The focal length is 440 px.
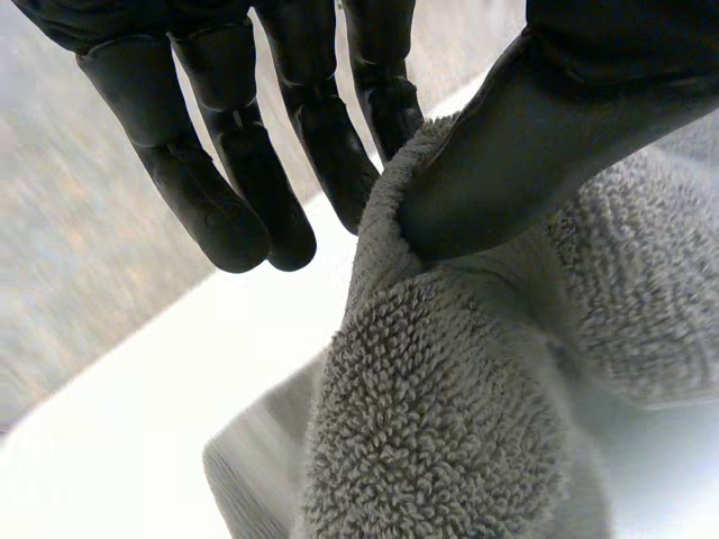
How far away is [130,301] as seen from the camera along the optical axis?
593 mm

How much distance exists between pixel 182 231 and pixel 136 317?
13.3cm

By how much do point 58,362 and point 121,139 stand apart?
30.0cm

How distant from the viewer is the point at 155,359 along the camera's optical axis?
1.668 ft

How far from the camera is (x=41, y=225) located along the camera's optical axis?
0.525 m

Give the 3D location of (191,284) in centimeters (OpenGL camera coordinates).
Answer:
(-24.0, -1.6, -62.5)

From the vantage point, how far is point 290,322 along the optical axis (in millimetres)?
429

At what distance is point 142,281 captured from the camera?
1.946ft

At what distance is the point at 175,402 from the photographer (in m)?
0.416

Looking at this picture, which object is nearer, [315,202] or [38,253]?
[38,253]

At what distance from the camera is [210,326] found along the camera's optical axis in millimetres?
510

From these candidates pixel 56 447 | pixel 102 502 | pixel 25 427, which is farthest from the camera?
pixel 25 427

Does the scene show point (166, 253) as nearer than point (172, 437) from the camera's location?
No

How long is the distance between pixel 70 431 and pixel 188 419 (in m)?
0.190

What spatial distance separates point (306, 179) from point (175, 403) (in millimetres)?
377

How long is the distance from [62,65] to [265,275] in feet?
1.084

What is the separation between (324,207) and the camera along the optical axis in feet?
2.072

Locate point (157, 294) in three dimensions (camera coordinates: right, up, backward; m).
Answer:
(-0.280, -0.030, -0.607)

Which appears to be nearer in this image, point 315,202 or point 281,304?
point 281,304

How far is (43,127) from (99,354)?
0.958 ft

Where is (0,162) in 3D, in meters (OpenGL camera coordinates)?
(-0.406, 0.126, -0.493)

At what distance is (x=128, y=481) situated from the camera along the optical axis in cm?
35.7

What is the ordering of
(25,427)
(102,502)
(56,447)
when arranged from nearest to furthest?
(102,502) → (56,447) → (25,427)
